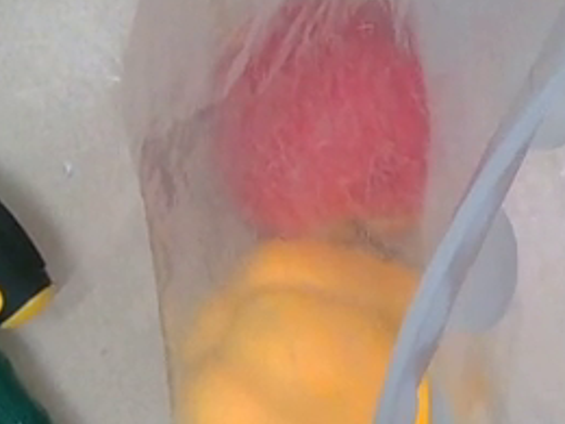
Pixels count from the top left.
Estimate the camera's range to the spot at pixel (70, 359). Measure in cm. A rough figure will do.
Roughly 33 cm from the viewpoint.
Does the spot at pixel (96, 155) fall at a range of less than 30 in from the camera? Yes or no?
yes
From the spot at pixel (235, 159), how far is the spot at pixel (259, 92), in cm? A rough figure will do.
Approximately 2 cm.
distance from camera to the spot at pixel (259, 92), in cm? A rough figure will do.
It's 31 cm away.
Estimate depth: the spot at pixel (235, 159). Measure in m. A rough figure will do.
Its depth is about 0.31 m.
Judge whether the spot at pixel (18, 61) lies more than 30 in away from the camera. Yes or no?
no
